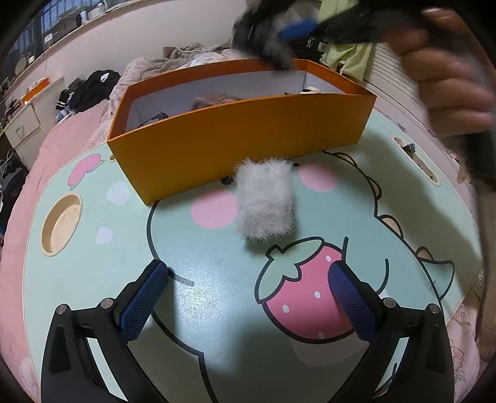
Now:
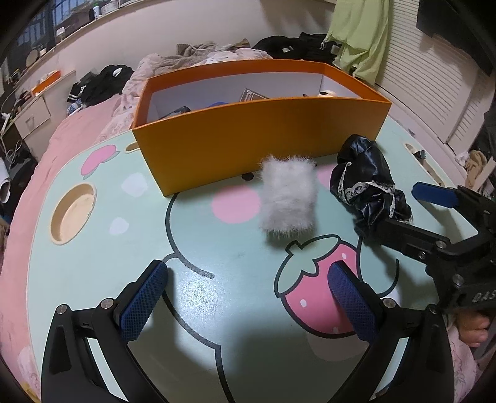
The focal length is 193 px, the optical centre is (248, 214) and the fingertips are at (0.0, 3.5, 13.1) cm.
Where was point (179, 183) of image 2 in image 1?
[158, 190]
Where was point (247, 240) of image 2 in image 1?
[226, 246]
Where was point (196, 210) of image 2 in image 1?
[176, 217]
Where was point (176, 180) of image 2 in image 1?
[156, 188]
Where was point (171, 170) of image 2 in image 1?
[150, 179]
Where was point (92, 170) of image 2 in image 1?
[78, 180]
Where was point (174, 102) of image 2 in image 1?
[157, 107]
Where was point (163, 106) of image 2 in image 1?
[145, 113]
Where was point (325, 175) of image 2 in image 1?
[307, 174]
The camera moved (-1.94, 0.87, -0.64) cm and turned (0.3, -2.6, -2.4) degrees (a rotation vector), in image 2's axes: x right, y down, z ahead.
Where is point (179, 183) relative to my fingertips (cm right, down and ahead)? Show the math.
Match in image 1: (158, 190)
Lens distortion: too large to triangulate
Estimated depth ≈ 14.7 cm
Right of the camera ≈ -5.5 cm
Down from the camera ≈ -2.5 cm
Offset = (right, down, depth) - fingertips = (-5.5, -2.5, 14.7) - (0.0, 3.5, 13.1) = (-5.5, -6.0, 1.6) cm
Between the fingers? no
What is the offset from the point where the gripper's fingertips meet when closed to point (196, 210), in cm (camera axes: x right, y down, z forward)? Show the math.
Match in image 1: (176, 217)
Lens distortion: too large to triangulate
Estimated depth ≈ 14.6 cm
Right of the camera = (x - centre x) * depth / focal length = (196 - 248) * 14.6 / 193 = -3.9 cm
Down from the camera = (y - centre y) * depth / focal length = (210 - 214) * 14.6 / 193 = -0.3 cm
Offset = (right, down, depth) - fingertips = (-3.9, -0.3, 14.6) - (0.0, 3.5, 13.1) = (-3.9, -3.8, 1.5) cm
Between the fingers? no
